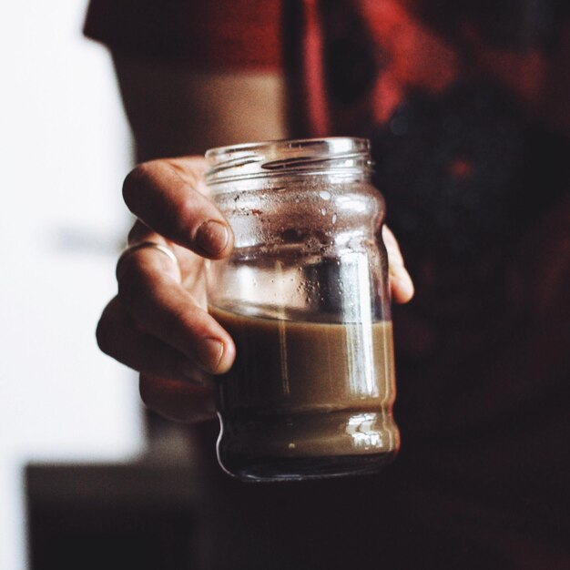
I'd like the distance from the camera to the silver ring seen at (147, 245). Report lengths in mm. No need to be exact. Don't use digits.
Five hundred ten millimetres.
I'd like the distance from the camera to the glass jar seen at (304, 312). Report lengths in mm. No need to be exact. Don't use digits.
Four hundred forty-two millimetres.
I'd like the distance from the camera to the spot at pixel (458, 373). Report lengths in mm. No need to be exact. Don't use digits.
Six hundred three millimetres.
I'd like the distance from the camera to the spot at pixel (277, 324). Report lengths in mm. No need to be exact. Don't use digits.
Four hundred forty-four millimetres.
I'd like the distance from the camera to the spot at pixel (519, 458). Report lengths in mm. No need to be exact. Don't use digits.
Five hundred eighty-five millimetres.
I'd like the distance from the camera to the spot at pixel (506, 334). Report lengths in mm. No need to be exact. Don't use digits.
Five hundred ninety-seven millimetres.
